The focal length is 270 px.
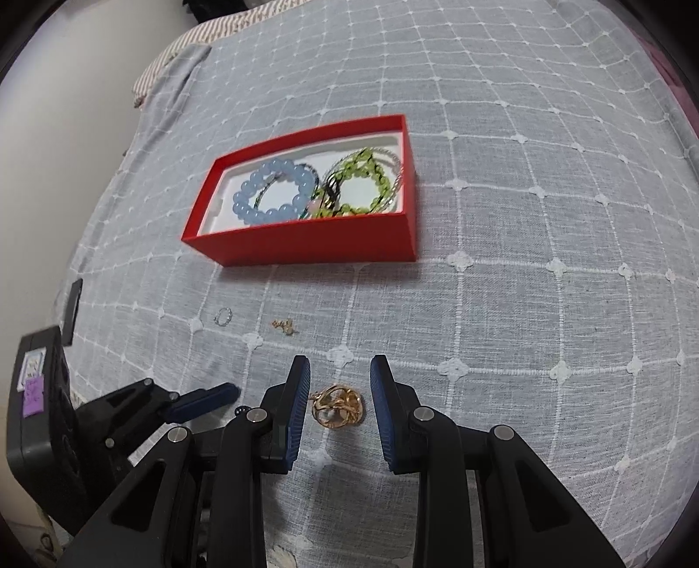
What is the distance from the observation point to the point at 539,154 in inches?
6.72

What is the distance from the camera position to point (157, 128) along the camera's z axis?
529 mm

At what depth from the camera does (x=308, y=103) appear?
0.307m

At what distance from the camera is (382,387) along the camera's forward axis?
0.313 feet

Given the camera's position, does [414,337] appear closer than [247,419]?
No

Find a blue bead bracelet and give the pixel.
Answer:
[273, 192]

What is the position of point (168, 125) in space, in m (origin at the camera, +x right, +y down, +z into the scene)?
(-0.499, -0.488, 0.536)

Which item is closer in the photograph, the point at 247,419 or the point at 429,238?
the point at 247,419

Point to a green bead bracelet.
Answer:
[363,183]

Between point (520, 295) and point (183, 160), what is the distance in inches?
20.87

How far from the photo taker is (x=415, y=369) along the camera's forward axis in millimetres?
153

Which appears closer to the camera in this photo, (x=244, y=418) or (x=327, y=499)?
(x=244, y=418)

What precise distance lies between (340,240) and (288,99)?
32.7cm

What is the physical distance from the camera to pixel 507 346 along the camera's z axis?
0.448 ft

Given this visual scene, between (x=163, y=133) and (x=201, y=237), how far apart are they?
2.191 feet

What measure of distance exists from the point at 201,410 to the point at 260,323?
0.276 feet

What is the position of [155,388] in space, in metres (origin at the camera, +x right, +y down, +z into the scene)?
(-0.145, 0.072, 0.163)

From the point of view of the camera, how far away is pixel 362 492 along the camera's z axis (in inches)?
5.20

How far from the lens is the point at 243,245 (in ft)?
0.627
